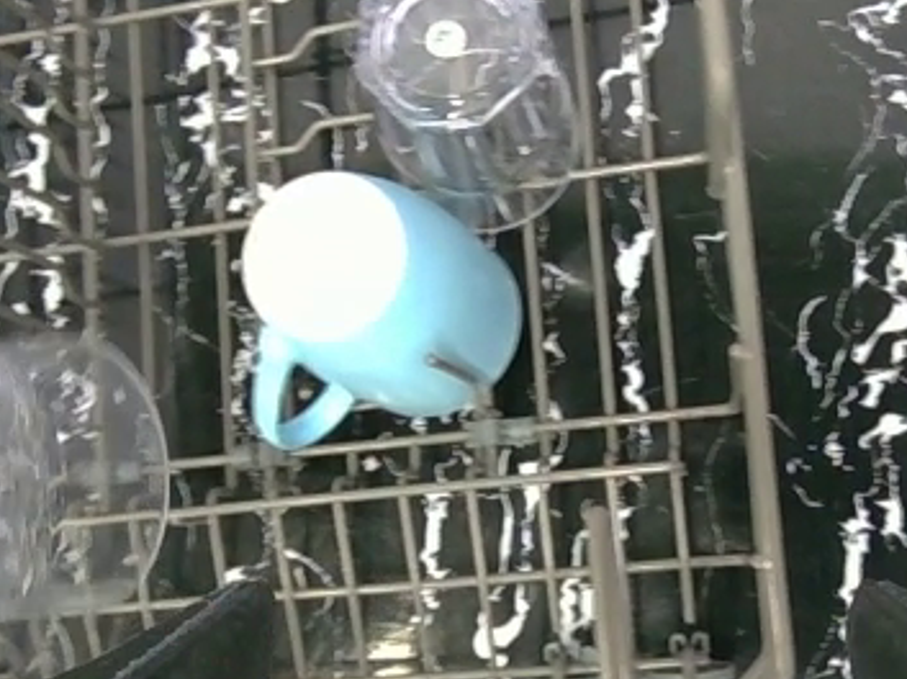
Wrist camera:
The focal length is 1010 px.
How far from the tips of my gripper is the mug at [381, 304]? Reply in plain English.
The gap from the gripper tips to the mug at [381, 304] is around 0.205 meters.

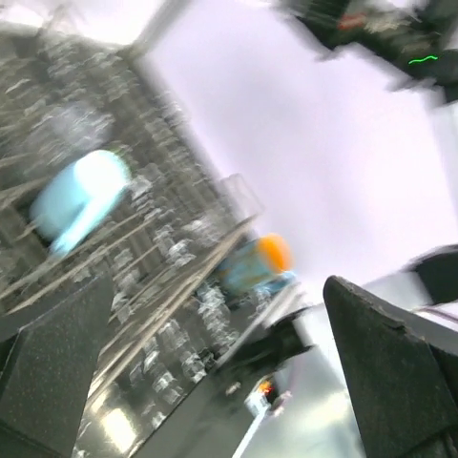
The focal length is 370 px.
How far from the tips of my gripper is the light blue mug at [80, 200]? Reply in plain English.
The gap from the gripper tips to the light blue mug at [80, 200] is around 0.348 meters.

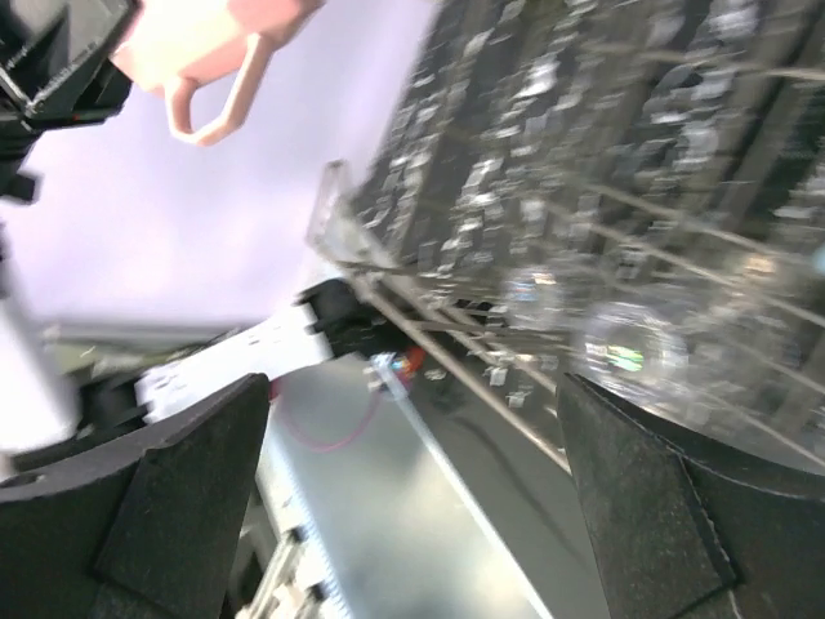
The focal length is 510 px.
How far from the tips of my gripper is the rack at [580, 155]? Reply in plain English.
The gap from the gripper tips to the rack at [580, 155] is around 0.413 meters.

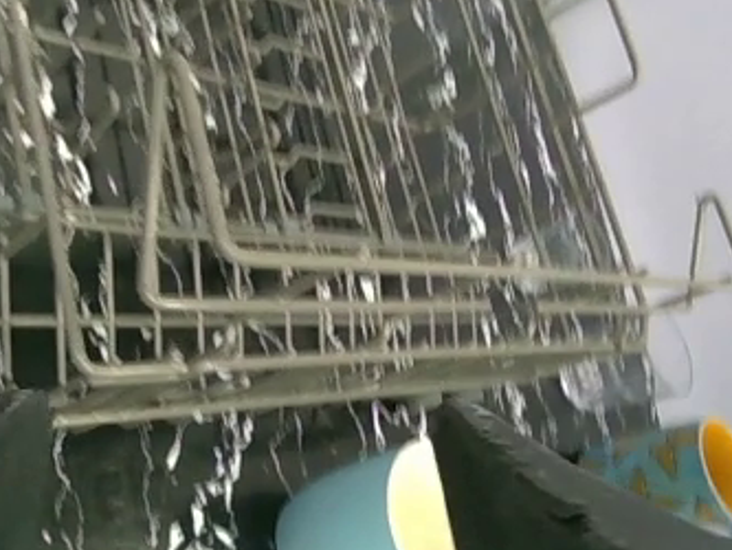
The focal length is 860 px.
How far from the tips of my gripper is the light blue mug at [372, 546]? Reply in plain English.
The gap from the gripper tips to the light blue mug at [372, 546] is around 0.323 meters.

